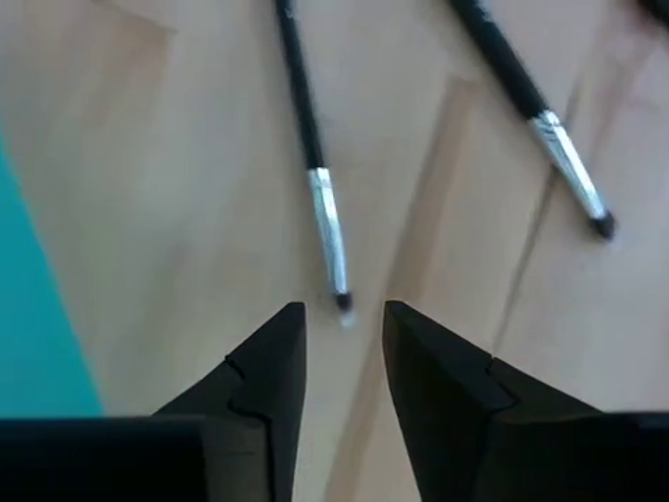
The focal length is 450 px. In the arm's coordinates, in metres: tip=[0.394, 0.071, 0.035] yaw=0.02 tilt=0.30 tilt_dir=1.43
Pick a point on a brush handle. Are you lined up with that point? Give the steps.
Brush handle: at (485, 34)
Spot straight below the gripper: (336, 295)
Offset right in the picture ≈ 0.047 m
Offset up in the picture ≈ 0.084 m
Picture right, in the arm's axes = (cos(yaw), sin(yaw)) = (cos(0.02), sin(0.02)) = (1.000, 0.020)
Picture up, in the arm's axes = (-sin(yaw), cos(yaw)) = (-0.020, 1.000)
Move = offset right × picture right + offset up × picture up = 0.047 × (1.000, 0.020) + 0.084 × (-0.020, 1.000) = (0.045, 0.085) m
Goal = tip + move = (0.394, 0.071) + (0.045, 0.085) = (0.439, 0.156) m
Length of the move = √(0.045² + 0.085²) = 0.096 m
Lined up (within 0.02 m)? 0.096 ≥ 0.02, so no
